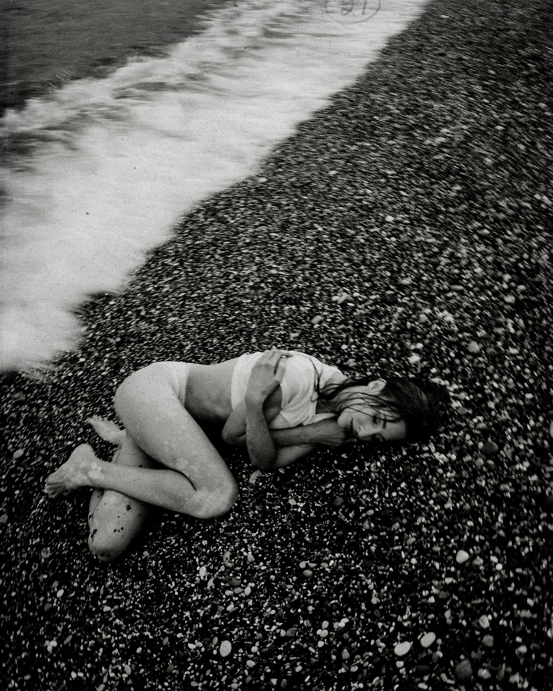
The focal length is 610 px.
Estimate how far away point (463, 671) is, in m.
1.407
